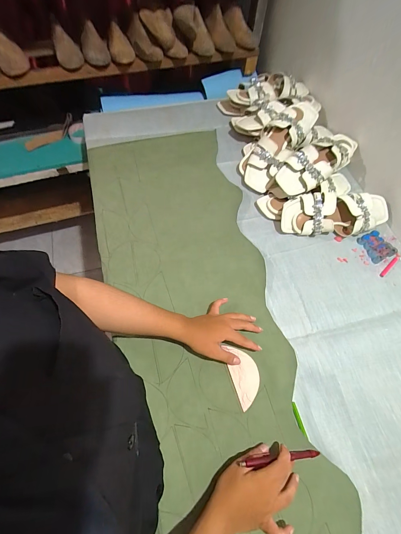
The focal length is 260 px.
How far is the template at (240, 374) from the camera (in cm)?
47.9
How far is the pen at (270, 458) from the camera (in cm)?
40.5
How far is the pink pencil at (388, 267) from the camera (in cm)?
58.4
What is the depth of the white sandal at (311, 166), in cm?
62.9
